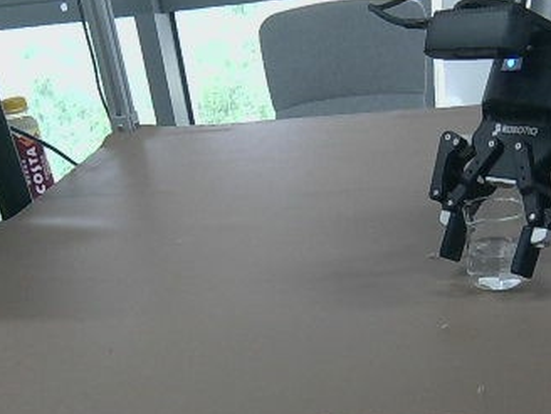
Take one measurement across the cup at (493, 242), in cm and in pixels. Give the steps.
Actual size ≈ 7.7 cm
Opposite edges: (493, 196), (495, 290)
Size in the image = √((495 − 493)² + (290 − 196)²) = 94 px
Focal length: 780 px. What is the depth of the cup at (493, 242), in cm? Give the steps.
Depth = focal length × actual size ÷ size in the image = 780 × 7.7 ÷ 94 = 63.9 cm
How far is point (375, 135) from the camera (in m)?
1.034
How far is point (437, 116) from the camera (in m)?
1.075
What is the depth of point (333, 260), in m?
0.701
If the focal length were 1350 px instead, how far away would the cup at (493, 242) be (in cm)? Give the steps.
Depth = focal length × actual size ÷ size in the image = 1350 × 7.7 ÷ 94 = 110.6 cm
